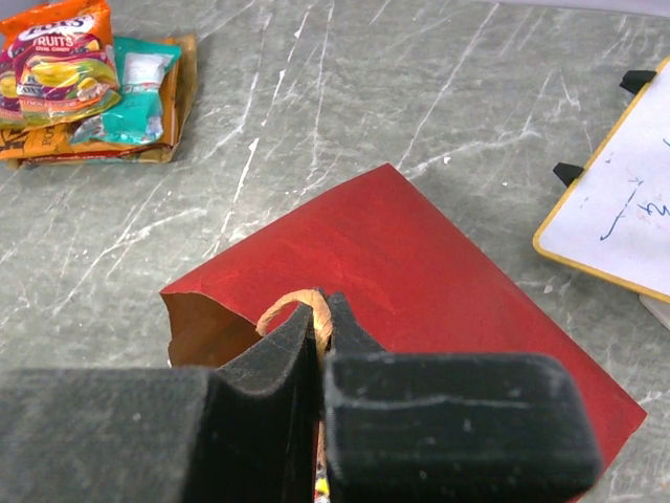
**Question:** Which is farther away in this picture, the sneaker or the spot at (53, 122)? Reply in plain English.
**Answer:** I can't see the sneaker here.

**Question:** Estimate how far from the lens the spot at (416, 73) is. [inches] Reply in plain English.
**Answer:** 22.0 inches or so.

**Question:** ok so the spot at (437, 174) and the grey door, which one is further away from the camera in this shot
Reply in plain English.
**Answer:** There isn't a grey door in this view.

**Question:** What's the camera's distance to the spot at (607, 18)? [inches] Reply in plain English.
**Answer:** Somewhere near 21.0 inches.

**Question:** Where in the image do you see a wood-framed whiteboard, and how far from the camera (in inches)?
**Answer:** (628, 199), 16.1 inches

